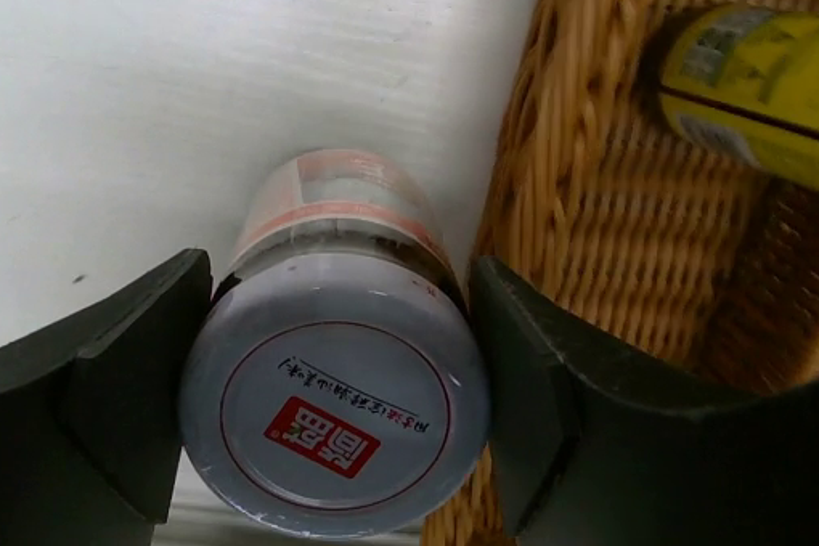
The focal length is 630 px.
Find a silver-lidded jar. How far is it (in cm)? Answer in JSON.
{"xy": [333, 403], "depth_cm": 10.9}
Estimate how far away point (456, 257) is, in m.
0.241
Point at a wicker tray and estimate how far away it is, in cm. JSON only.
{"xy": [733, 272], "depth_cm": 23.6}
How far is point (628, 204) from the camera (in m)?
0.227
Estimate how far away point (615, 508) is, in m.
0.064
